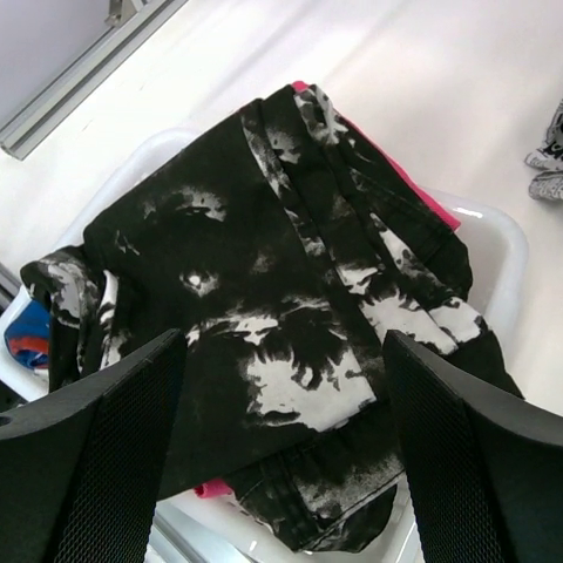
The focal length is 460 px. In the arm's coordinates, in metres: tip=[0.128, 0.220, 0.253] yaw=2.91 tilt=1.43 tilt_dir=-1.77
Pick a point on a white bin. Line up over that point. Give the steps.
White bin: at (493, 237)
Going straight down, the gripper lands at: (337, 418)
Offset right in the image: about 0.108 m
Offset up in the image: about 0.123 m
Image right, in the arm's axes = (cos(yaw), sin(yaw)) = (cos(2.91), sin(2.91)) = (-0.973, 0.230)
Image up, in the arm's axes = (-sin(yaw), cos(yaw)) = (-0.230, -0.973)
Move = offset right * image right + offset up * image up = 0.108 * (-0.973, 0.230) + 0.123 * (-0.230, -0.973) = (-0.133, -0.095) m
New position = tip + move = (0.128, 0.220) + (-0.133, -0.095) = (-0.005, 0.125) m
Length of the move = sqrt((-0.133)^2 + (-0.095)^2) = 0.163 m
Lined up before moving (within 0.02 m)? 0.163 >= 0.02, so no
